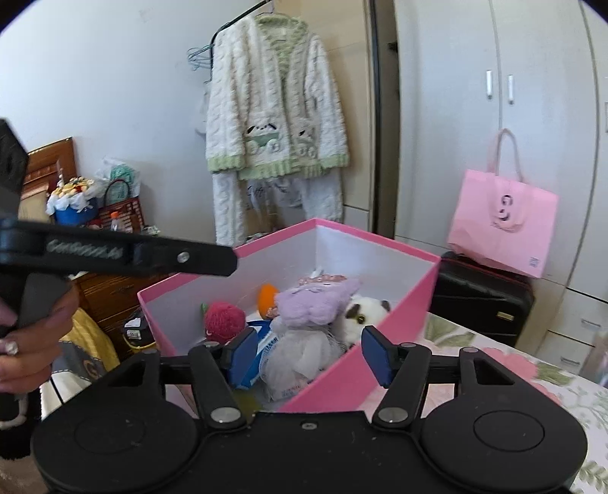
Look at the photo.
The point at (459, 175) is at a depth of 31.5 in.
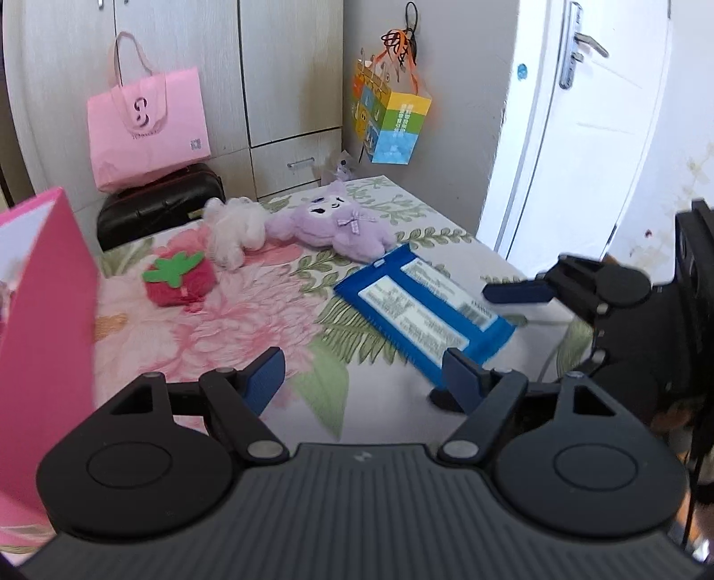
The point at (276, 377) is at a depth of 5.1 in.
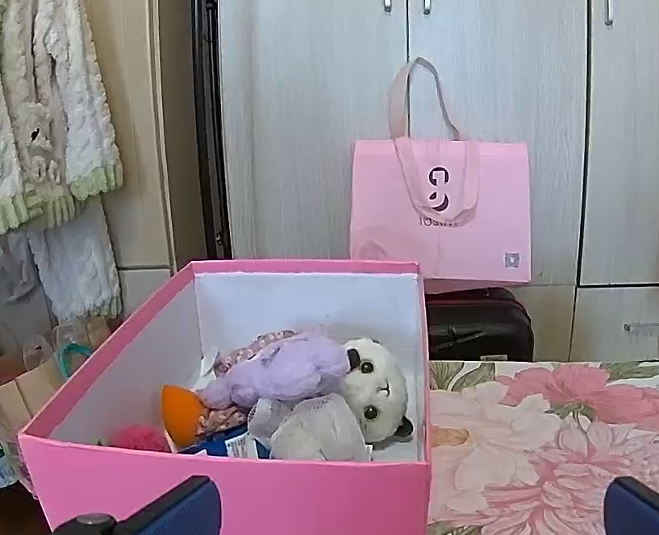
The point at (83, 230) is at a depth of 48.1 in.
